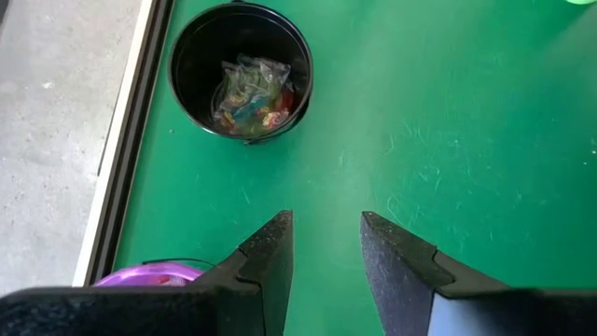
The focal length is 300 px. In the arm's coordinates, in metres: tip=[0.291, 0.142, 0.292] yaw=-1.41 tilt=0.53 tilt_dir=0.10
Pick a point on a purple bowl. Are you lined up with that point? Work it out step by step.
Purple bowl: at (166, 273)
Where the gripper would land: (303, 225)
Gap right in the image ≈ -0.122 m
Gap up in the image ≈ -0.040 m
Image right, in the arm's axes = (cos(yaw), sin(yaw)) = (cos(-1.41), sin(-1.41)) = (0.160, -0.987)
Image up, in the arm's axes = (-sin(yaw), cos(yaw)) = (0.987, 0.160)
Move = gap right × image right + gap up × image up = -0.122 × (0.160, -0.987) + (-0.040) × (0.987, 0.160) = (-0.059, 0.114) m
Target = tip + move = (0.291, 0.142) + (-0.059, 0.114) = (0.232, 0.256) m
Length of the move = √((-0.059)² + 0.114²) = 0.128 m
Lined up (within 0.02 m)? 0.128 ≥ 0.02, so no
